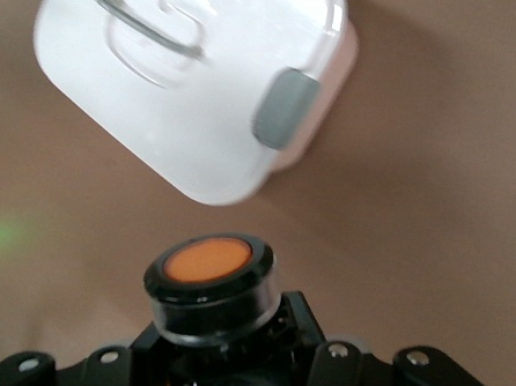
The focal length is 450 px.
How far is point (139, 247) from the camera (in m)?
0.644
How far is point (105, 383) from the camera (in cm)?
10.2
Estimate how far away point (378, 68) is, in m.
0.480
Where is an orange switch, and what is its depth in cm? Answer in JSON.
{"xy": [209, 276], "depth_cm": 11.7}
